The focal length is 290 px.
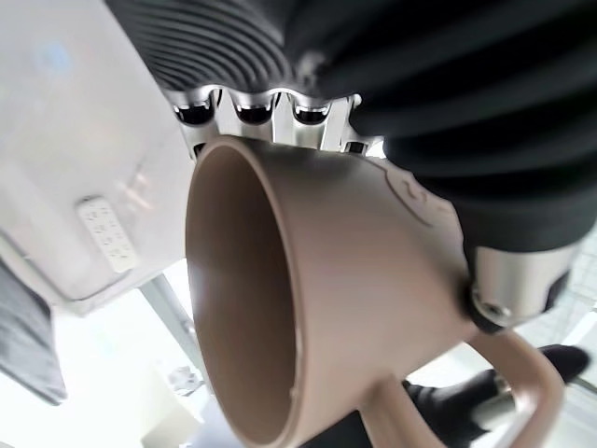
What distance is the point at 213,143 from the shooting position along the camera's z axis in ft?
0.33

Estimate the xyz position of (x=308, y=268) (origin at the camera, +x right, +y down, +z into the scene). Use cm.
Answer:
(0.1, 0.7, 6.9)

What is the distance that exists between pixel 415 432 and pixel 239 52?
3.84 inches

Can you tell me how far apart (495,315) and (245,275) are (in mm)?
109

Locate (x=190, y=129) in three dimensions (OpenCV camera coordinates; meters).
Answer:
(-0.045, -0.044, 0.117)

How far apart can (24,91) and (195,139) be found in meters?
0.71

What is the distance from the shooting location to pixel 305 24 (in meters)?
0.05

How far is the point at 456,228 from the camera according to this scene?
10.6cm

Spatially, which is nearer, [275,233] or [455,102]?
[455,102]

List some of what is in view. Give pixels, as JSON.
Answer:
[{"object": "beige mug", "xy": [317, 307]}]

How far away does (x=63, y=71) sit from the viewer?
597 mm

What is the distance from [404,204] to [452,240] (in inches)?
0.87

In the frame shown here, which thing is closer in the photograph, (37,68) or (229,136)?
(229,136)

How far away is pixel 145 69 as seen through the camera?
69.0cm

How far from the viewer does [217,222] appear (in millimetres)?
140

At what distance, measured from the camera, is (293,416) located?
7.1 cm

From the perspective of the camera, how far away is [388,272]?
3.25 inches

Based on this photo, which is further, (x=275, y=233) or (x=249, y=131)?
(x=275, y=233)
